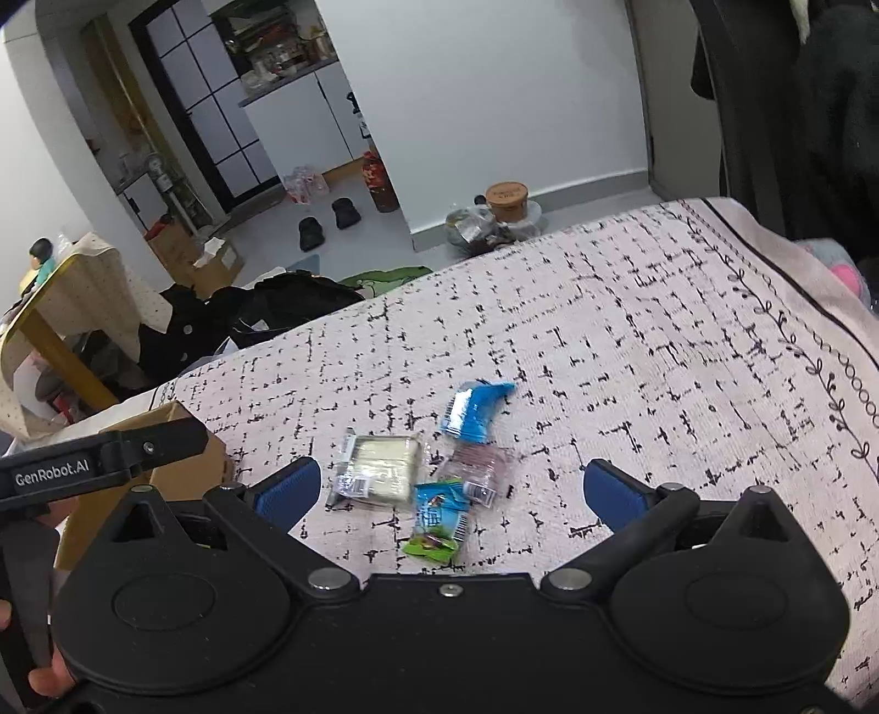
The physical width of the blue pack seen at (476, 410) comes out to 3.4 cm.
The maximum extent of the blue pack seen at (476, 410) is roughly 4.9 cm.
The direct distance between the blue-green pack seen at (437, 522) and the blue pack seen at (476, 410) works out to 8.6 cm.
The blue-green pack seen at (437, 522) appears at a camera distance of 25.2 cm.
